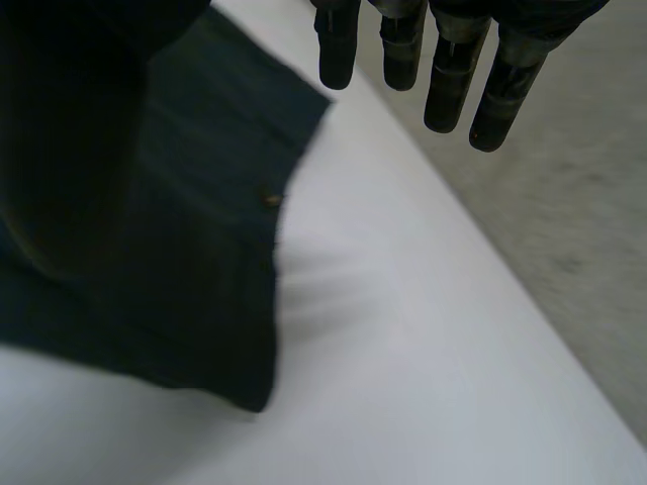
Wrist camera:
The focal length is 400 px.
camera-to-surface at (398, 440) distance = 25.4cm.
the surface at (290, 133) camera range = 42.3cm.
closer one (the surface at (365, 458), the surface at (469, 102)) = The surface at (365, 458).
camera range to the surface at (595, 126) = 52.9cm.
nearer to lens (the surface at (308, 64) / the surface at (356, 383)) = The surface at (356, 383).
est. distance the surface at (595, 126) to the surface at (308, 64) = 41.7cm.
